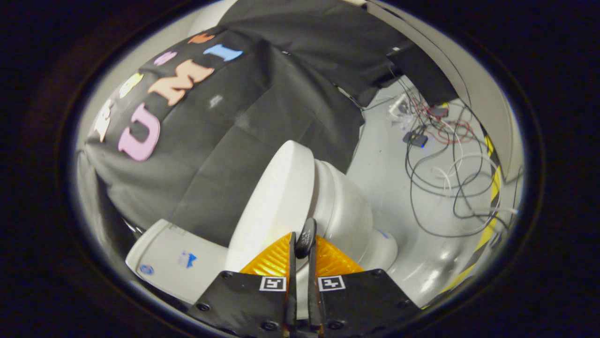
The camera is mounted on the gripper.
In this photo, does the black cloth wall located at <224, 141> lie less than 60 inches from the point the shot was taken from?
yes
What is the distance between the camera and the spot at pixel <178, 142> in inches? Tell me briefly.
About 21.2 inches.
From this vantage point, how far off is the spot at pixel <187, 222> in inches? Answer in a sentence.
I'd estimate 21.5 inches.
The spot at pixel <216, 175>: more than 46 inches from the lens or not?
no
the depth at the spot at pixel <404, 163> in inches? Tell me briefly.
Looks like 20.1 inches.
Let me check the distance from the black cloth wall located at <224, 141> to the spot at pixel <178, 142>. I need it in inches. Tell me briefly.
About 9.8 inches, straight-line.
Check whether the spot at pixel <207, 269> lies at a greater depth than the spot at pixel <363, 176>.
no
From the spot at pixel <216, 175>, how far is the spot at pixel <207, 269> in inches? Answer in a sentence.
It comes to 18.9 inches.
